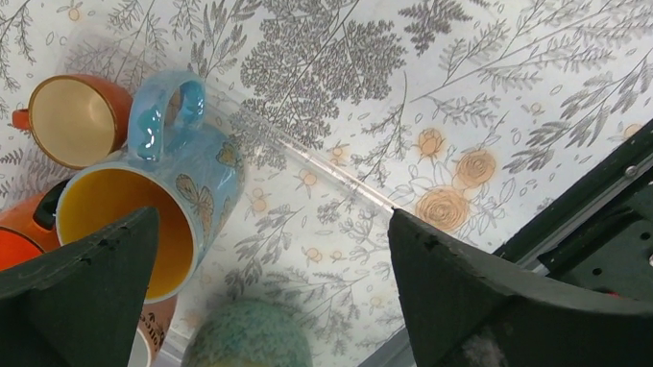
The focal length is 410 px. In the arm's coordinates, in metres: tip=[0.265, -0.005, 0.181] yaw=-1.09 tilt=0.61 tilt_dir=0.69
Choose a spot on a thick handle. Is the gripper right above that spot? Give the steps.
Thick handle: at (21, 123)
Where the gripper would land: (306, 128)
Gap right in the image ≈ -0.194 m
Gap up in the image ≈ 0.008 m
Image right, in the arm's axes = (cos(yaw), sin(yaw)) = (cos(-1.09), sin(-1.09)) = (0.462, -0.887)
Image up, in the arm's axes = (-sin(yaw), cos(yaw)) = (0.887, 0.462)
Move = gap right × image right + gap up × image up = -0.194 × (0.462, -0.887) + 0.008 × (0.887, 0.462) = (-0.083, 0.176) m
Target = tip + move = (0.265, -0.005) + (-0.083, 0.176) = (0.182, 0.171) m
Distance to move = √((-0.083)² + 0.176²) = 0.195 m
Lined up (within 0.02 m)? 0.195 ≥ 0.02, so no
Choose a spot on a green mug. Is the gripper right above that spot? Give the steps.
Green mug: at (248, 354)
Where the gripper would land: (306, 128)
Gap right in the image ≈ -0.034 m
Gap up in the image ≈ -0.154 m
Image right, in the arm's axes = (cos(yaw), sin(yaw)) = (cos(-1.09), sin(-1.09)) = (0.462, -0.887)
Image up, in the arm's axes = (-sin(yaw), cos(yaw)) = (0.887, 0.462)
Move = gap right × image right + gap up × image up = -0.034 × (0.462, -0.887) + (-0.154) × (0.887, 0.462) = (-0.152, -0.041) m
Target = tip + move = (0.265, -0.005) + (-0.152, -0.041) = (0.113, -0.046) m
Distance to move = √((-0.152)² + (-0.041)²) = 0.157 m
Lined up (within 0.02 m)? 0.157 ≥ 0.02, so no
